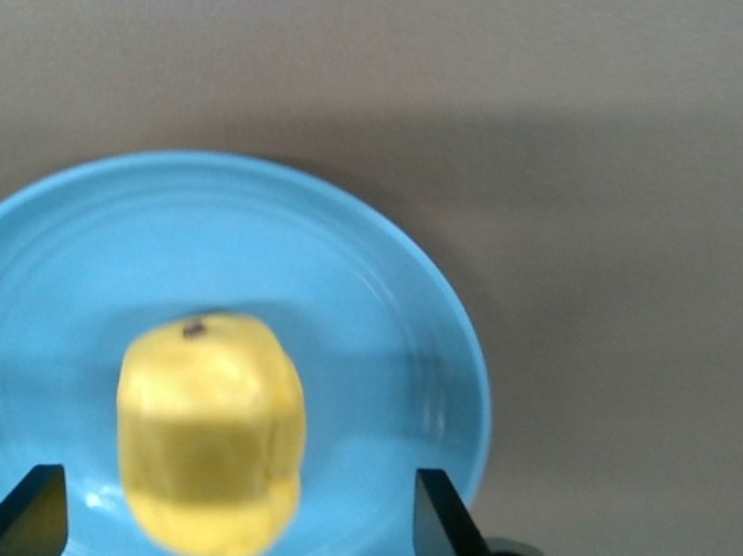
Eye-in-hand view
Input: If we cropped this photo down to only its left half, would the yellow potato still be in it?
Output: yes
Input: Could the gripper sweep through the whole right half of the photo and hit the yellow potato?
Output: no
